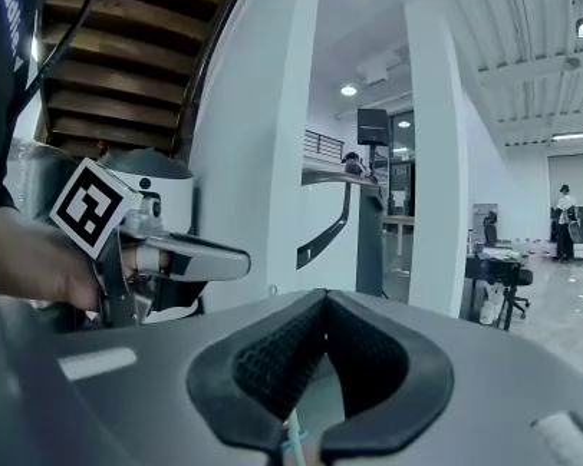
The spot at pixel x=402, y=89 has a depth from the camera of 544.6 cm.
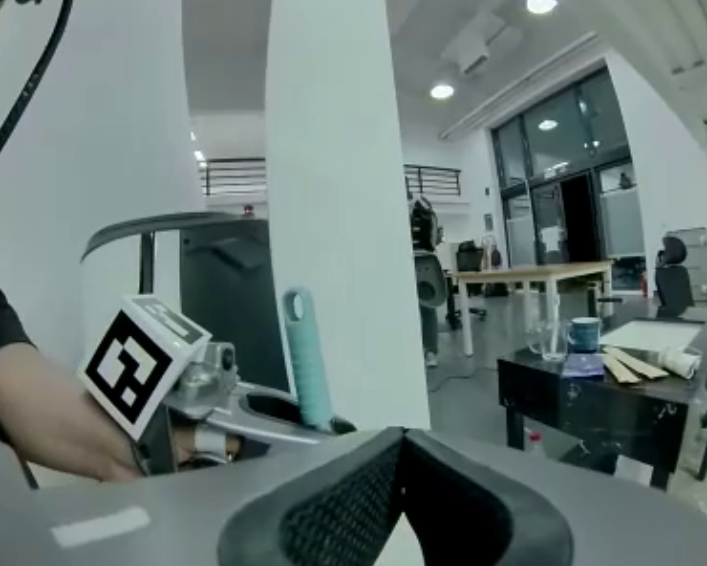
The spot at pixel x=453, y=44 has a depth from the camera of 444.2 cm.
